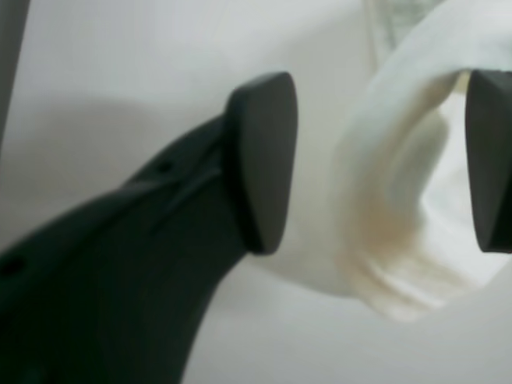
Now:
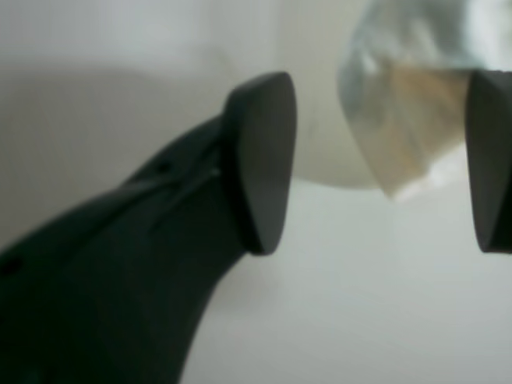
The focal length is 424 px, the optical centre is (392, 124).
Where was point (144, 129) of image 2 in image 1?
hidden
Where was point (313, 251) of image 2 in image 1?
[369, 363]
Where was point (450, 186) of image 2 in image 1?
[483, 296]
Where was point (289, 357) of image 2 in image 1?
out of view
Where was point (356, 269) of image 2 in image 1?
[408, 378]
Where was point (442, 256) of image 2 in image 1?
[483, 364]
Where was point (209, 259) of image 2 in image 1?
on the gripper
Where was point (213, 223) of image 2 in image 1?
on the gripper
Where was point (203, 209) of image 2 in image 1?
on the gripper
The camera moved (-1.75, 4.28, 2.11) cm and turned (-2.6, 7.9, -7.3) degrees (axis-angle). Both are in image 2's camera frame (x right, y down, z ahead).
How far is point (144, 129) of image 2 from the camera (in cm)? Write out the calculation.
Same point in image 1: hidden, so can't triangulate
Estimated depth ≈ 17.5 cm
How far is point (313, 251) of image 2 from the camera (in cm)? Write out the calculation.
Same point in image 1: (369, 363)
Lens distortion: small
Corrected for the turn = (369, 363) rotated by (2.6, -7.9, 7.3) degrees = (282, 335)
Parallax in y = 335 − 251 = 84 px
Pixels from centre = 335 − 124 = 211 px
Depth = (focal length × move down − pixels from centre × move ahead) / parallax = (424 × 4.28 − 211 × 2.11) / 84 = (1814.72 − 445.21) / 84 = 1369.51 / 84 = 16.3 cm
